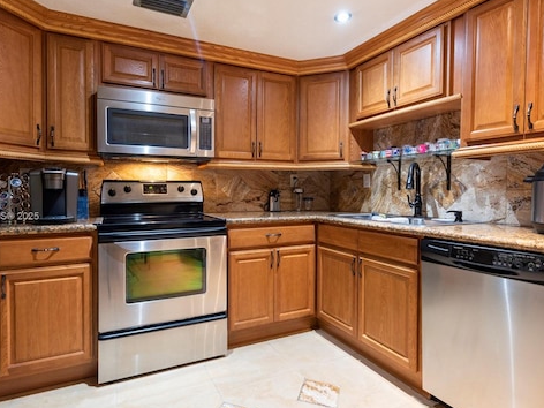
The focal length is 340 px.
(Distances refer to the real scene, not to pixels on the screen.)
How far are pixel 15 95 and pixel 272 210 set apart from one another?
6.96 feet

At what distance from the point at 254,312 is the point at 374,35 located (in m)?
2.26

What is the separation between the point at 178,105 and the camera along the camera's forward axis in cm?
255

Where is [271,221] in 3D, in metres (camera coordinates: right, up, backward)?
(-0.01, -0.14, -2.54)

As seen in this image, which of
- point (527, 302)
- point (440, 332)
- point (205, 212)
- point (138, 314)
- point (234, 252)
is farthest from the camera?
point (205, 212)

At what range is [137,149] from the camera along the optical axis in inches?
95.0

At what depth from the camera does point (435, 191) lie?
2.57m

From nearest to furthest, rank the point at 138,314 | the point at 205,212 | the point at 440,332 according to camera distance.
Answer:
1. the point at 440,332
2. the point at 138,314
3. the point at 205,212

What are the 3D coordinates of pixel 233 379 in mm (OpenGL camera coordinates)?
(-243, -1097, -2061)

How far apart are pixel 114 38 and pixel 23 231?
146 centimetres

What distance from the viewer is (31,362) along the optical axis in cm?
184

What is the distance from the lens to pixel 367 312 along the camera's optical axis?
226 centimetres

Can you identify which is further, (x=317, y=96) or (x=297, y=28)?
(x=317, y=96)

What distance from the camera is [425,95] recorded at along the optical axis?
2.28 meters

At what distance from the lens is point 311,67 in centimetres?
305

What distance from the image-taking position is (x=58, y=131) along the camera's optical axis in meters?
2.27

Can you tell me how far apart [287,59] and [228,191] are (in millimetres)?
1274

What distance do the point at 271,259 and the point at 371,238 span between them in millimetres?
776

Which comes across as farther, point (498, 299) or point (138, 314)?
point (138, 314)

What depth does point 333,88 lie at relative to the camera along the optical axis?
3.04m

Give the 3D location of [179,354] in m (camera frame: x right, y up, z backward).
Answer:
(-0.62, -1.01, -2.20)

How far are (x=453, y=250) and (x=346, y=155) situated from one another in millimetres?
1470
